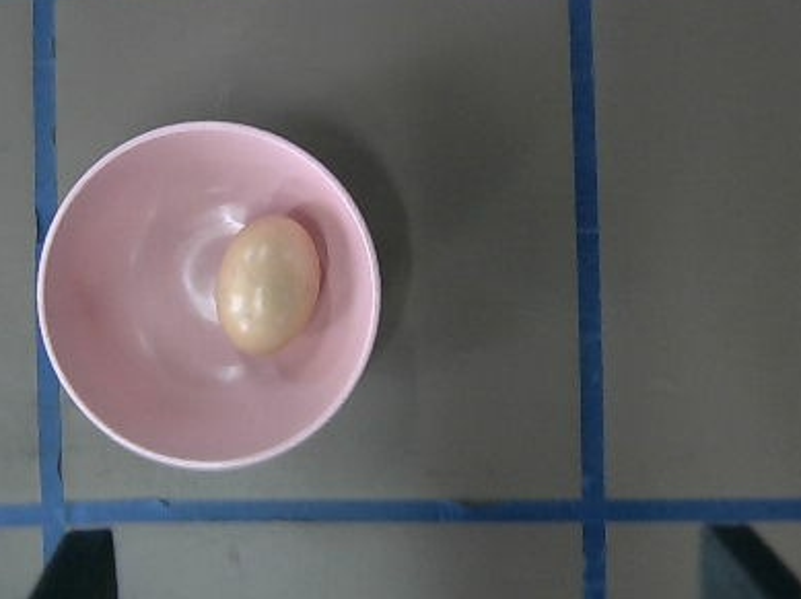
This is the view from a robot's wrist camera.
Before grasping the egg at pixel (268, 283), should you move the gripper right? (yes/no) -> No.
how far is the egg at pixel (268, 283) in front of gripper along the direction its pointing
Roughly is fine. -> 23 centimeters.
